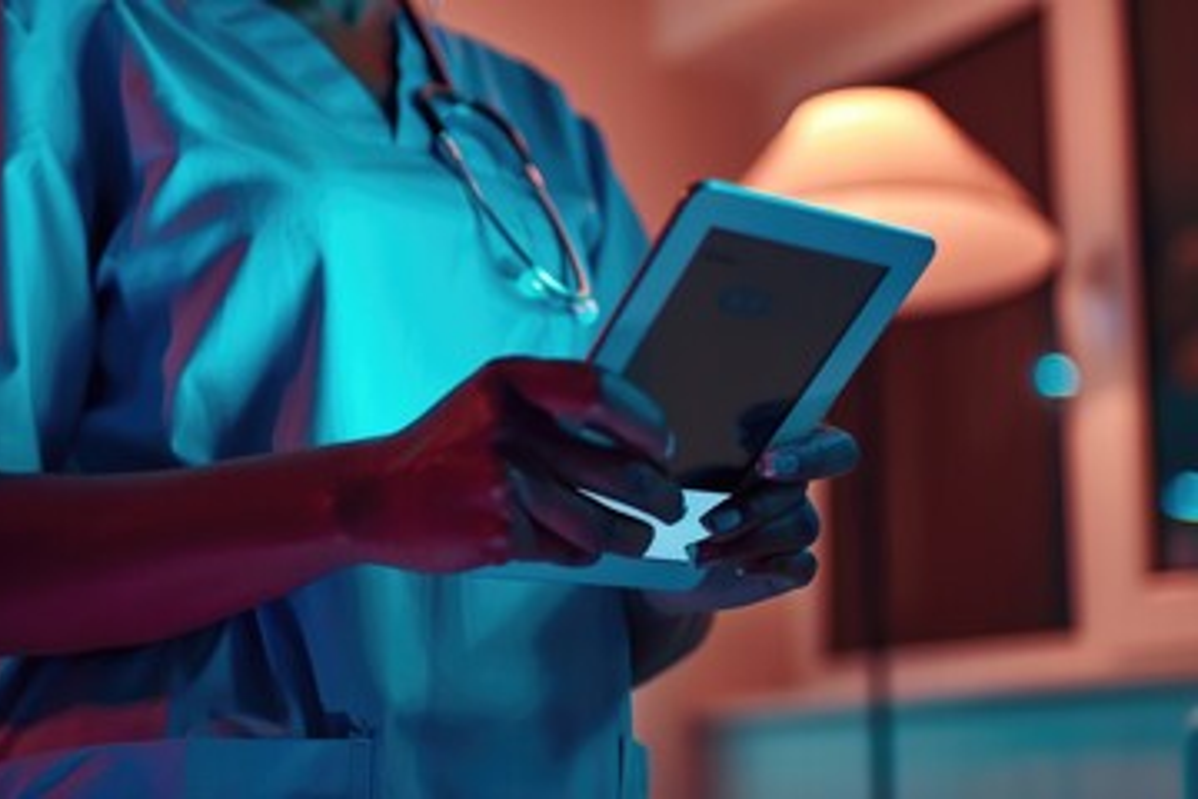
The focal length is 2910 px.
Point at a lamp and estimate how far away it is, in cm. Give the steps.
Pixel: (913, 191)
Edge pixels: (793, 114), (1046, 274)
Size in the image = √((1046 − 793)² + (274 − 114)²) = 299 px
Physical size ≈ 34.0 cm
Depth = focal length × physical size ÷ size in the image = 2910 × 34.0 ÷ 299 = 330.9 cm
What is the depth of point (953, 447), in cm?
392.2
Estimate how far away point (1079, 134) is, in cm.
369.2
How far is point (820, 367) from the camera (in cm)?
134.4
